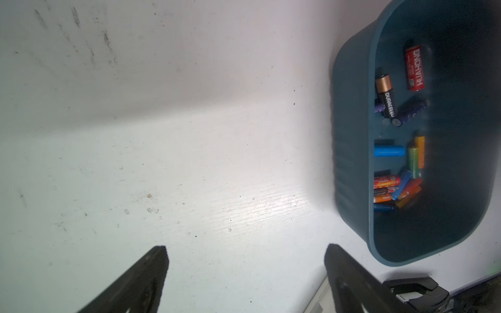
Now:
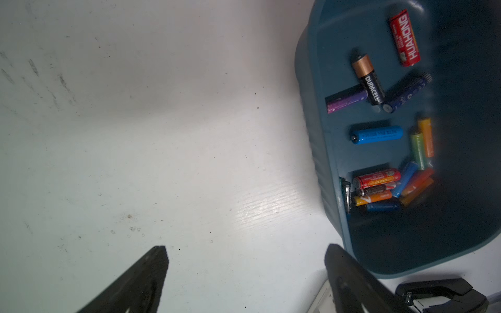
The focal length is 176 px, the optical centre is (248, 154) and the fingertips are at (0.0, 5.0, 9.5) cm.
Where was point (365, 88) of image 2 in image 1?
[383, 102]
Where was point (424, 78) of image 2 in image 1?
[425, 102]
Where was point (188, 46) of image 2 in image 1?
[243, 33]
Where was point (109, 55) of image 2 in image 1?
[163, 24]
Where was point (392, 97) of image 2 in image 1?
[401, 114]
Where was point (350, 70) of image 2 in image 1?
[374, 85]
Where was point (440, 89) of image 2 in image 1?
[434, 113]
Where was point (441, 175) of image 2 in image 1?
[427, 185]
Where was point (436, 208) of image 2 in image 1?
[423, 211]
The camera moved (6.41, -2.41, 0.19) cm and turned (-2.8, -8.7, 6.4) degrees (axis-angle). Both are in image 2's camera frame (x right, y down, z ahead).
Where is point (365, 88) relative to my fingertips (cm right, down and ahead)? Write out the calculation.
In image 1: (383, 102)
Lens distortion: small
Corrected for the turn = (383, 102) rotated by (2.8, 8.7, -6.4) degrees = (426, 65)
Shift in x = 426 - 365 = 61 px
Pixels from centre = 426 - 248 = 178 px
Depth = (focal length · move right - pixels from centre · move ahead) / shift = (176 · 6.41 - 178 · 0.19) / 61 = (1128.16 - 33.82) / 61 = 1094.34 / 61 = 17.9 cm
Right of the camera ≈ 12.0 cm
Down from the camera ≈ -6.4 cm
From the fingertips = (right, down, depth) - fingertips = (12.0, -6.4, 17.9) - (0.0, 5.0, 9.5) = (12.0, -11.4, 8.4) cm
Would closing now pinch that exact spot? no
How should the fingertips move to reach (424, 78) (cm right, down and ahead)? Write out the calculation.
In image 1: (425, 102)
Lens distortion: small
Corrected for the turn = (425, 102) rotated by (2.8, 8.7, -6.4) degrees = (484, 56)
Shift in x = 484 - 424 = 60 px
Pixels from centre = 484 - 248 = 236 px
Depth = (focal length · move right - pixels from centre · move ahead) / shift = (176 · 6.41 - 236 · 0.19) / 60 = (1128.16 - 44.84) / 60 = 1083.32 / 60 = 18.1 cm
Right of the camera ≈ 18.2 cm
Down from the camera ≈ -7.4 cm
From the fingertips = (right, down, depth) - fingertips = (18.2, -7.4, 18.1) - (0.0, 5.0, 9.5) = (18.2, -12.4, 8.6) cm
Would closing now pinch that exact spot? no
